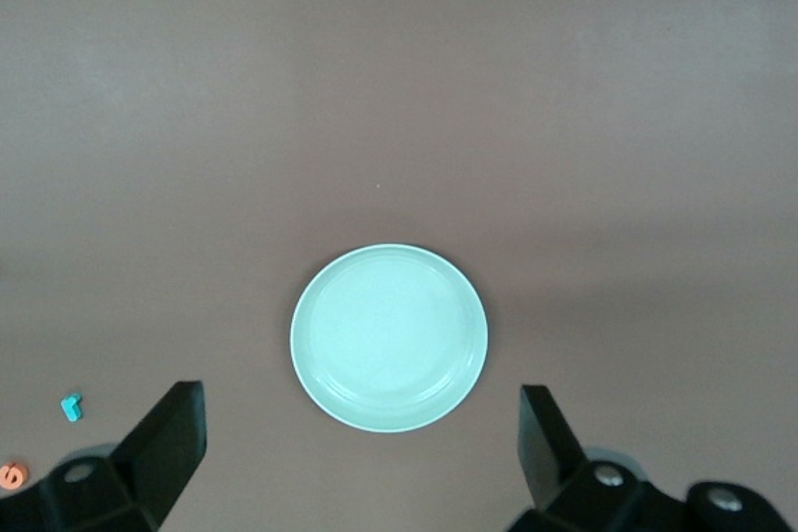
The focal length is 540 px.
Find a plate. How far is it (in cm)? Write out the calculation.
Pixel: (388, 324)
Endpoints: (290, 338), (486, 338)
Size in pixels = 486 - 290 = 196 px
Real size ≈ 19.8 cm
Depth = focal length × real size / size in pixels = 540 × 19.8 / 196 = 54.6 cm
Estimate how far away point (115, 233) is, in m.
0.535
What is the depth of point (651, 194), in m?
0.553
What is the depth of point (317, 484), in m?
0.582
